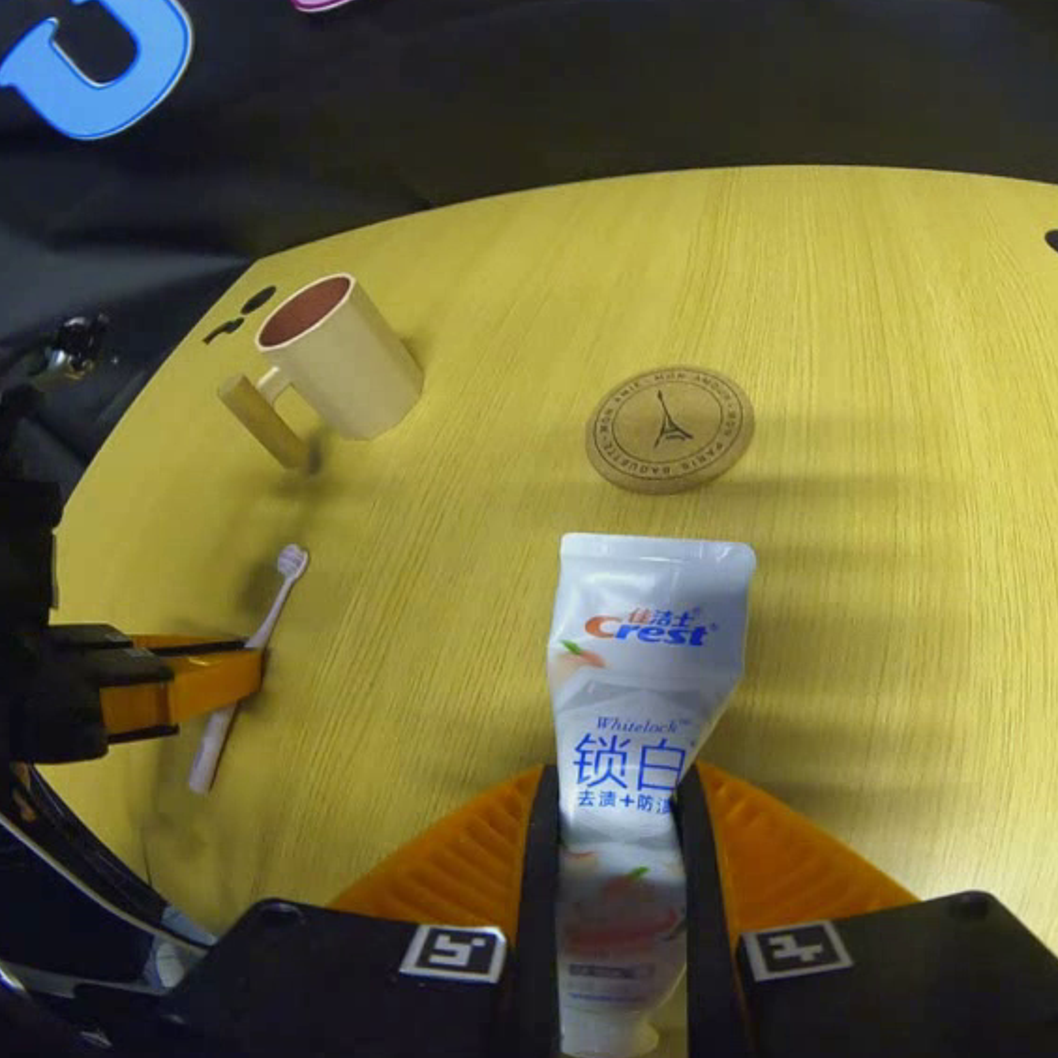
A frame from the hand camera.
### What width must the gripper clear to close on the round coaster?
Roughly 9.1 cm

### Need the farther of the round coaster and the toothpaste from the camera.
The round coaster

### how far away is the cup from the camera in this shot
Roughly 32.6 cm

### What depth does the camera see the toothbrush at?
Roughly 33.5 cm

